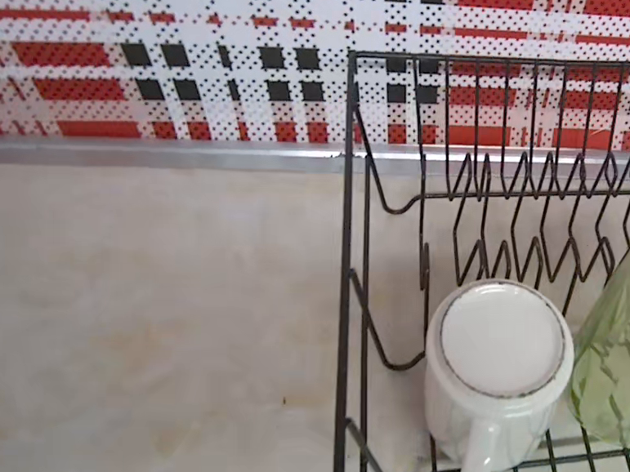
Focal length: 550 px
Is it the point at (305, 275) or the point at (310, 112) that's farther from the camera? the point at (310, 112)
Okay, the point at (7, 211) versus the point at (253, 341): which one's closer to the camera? the point at (253, 341)
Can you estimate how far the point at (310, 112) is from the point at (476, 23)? 0.184 m
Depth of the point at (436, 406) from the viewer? 0.293 m
